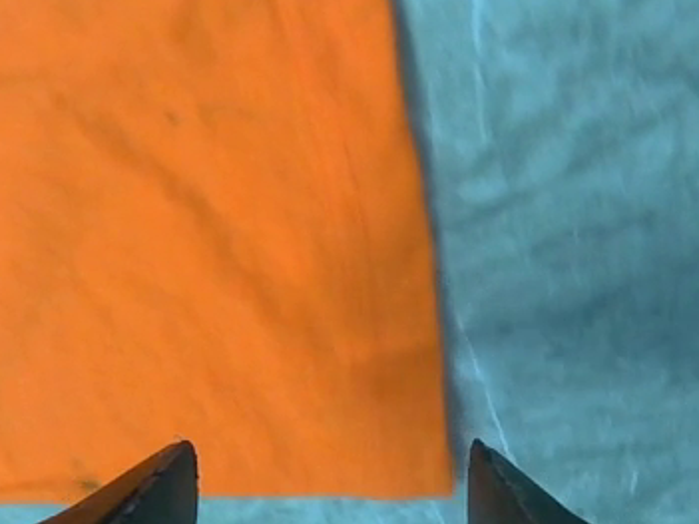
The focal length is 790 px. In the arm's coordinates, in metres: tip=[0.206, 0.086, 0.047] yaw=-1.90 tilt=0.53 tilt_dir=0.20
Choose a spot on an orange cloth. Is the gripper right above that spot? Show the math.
Orange cloth: at (64, 202)
Where the gripper would land: (385, 377)
Offset right in the picture: about -0.080 m
Offset up in the picture: about 0.037 m
Picture right, in the arm's axes = (cos(yaw), sin(yaw)) = (cos(-1.90), sin(-1.90)) = (-0.323, -0.946)
Picture up, in the arm's axes = (-sin(yaw), cos(yaw)) = (0.946, -0.323)
Move = offset right * picture right + offset up * picture up = -0.080 * (-0.323, -0.946) + 0.037 * (0.946, -0.323) = (0.061, 0.064) m
Goal = tip + move = (0.206, 0.086) + (0.061, 0.064) = (0.267, 0.150) m
Length of the move = sqrt(0.061^2 + 0.064^2) = 0.088 m
Lined up (within 0.02 m)? 0.088 >= 0.02, so no
